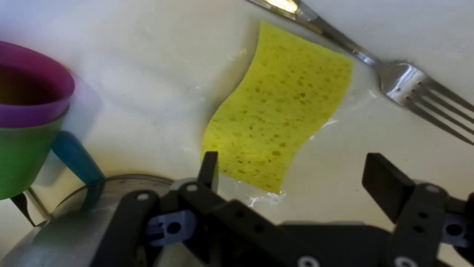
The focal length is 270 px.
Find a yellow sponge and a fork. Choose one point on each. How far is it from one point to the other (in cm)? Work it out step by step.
Yellow sponge: at (283, 101), depth ≈ 19.9 cm
Fork: at (409, 86), depth ≈ 19.9 cm
Difference in the image plane ≈ 9.2 cm
Depth difference = 19.9 - 19.9 = 0.0 cm
Total distance = √(difference in the image plane² + depth difference²) = √(9.2² + 0.0²) = 9.2 cm
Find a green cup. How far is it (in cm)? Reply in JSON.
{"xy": [25, 142], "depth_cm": 18.4}
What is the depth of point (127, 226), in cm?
9.1
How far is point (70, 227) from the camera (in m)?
0.203
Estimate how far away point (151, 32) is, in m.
0.203
